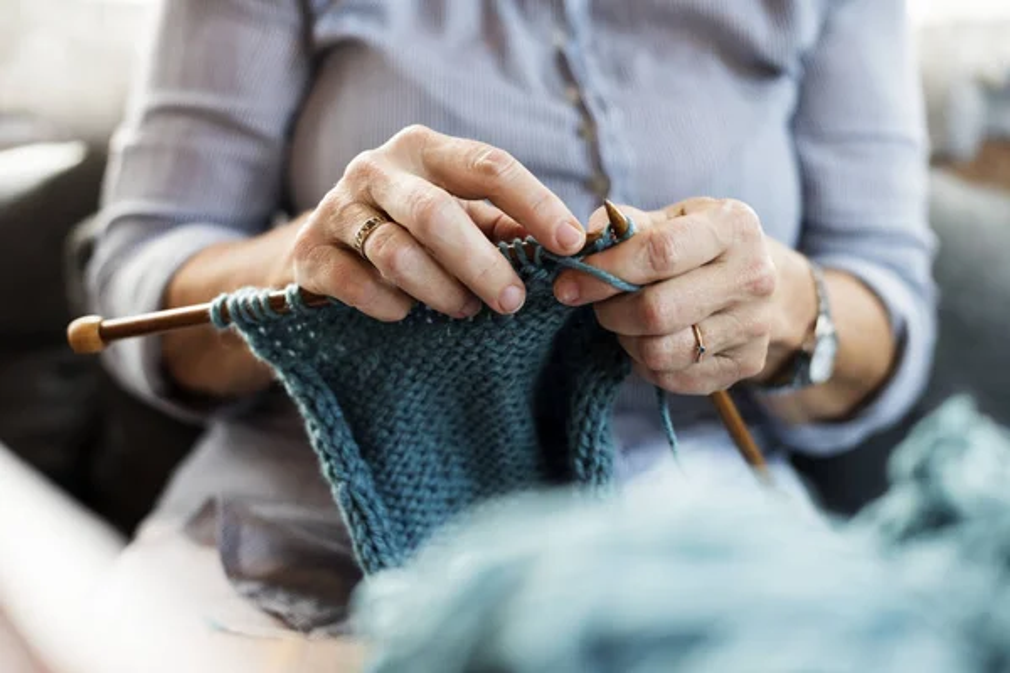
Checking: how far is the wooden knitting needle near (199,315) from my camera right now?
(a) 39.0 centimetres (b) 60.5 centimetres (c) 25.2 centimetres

(b) 60.5 centimetres

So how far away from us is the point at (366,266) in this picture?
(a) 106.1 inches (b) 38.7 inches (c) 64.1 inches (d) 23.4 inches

(d) 23.4 inches

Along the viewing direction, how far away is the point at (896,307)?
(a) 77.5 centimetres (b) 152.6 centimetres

(a) 77.5 centimetres

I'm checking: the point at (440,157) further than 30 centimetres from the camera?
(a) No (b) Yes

(b) Yes

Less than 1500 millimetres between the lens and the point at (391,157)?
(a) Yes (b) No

(a) Yes

